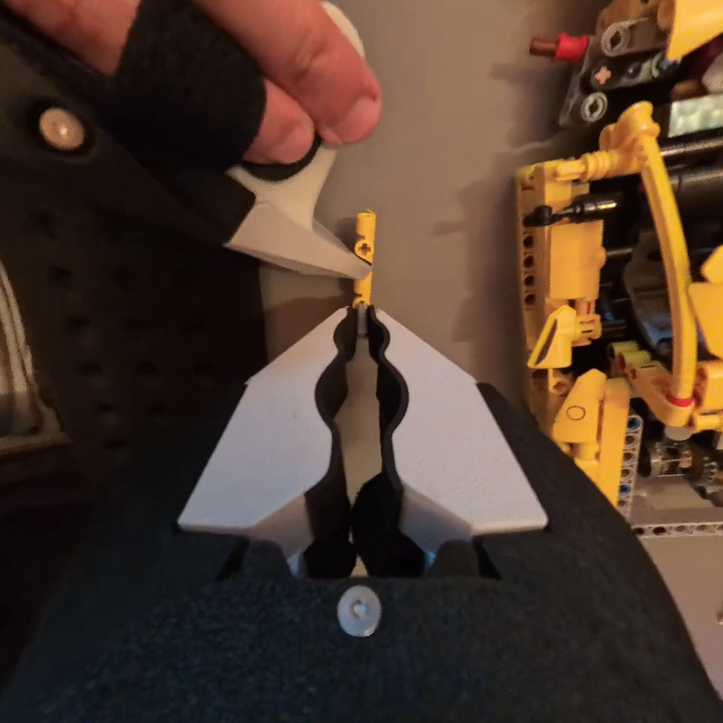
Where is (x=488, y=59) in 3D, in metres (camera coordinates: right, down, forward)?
(0.045, -0.106, 0.128)

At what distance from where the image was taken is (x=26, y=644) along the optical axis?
0.645 ft

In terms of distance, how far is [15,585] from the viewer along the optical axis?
0.205 meters

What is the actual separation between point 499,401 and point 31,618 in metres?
0.267

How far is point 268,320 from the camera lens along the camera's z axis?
0.598 feet

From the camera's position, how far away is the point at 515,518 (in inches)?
2.56

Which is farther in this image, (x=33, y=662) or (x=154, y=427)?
(x=154, y=427)

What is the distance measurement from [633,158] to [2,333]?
32.0 cm

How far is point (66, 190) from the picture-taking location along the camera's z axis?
13.9 cm

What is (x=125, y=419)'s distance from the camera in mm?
185

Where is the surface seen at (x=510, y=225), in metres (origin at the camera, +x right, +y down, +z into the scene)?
(0.062, -0.056, 0.151)

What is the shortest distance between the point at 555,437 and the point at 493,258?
0.250 feet

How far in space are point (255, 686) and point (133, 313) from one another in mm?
155

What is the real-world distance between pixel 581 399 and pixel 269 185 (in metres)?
0.122

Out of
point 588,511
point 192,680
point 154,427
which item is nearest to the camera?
point 192,680

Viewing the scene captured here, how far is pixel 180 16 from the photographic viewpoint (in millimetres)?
59

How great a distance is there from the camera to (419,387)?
9.4 cm

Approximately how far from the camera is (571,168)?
10.5cm

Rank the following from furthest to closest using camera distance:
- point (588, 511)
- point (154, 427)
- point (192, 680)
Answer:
point (154, 427)
point (588, 511)
point (192, 680)

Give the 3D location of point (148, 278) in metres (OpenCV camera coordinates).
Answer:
(-0.086, -0.034, 0.154)

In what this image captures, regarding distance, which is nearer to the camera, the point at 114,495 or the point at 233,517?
the point at 233,517

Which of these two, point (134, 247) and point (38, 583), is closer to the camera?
point (134, 247)
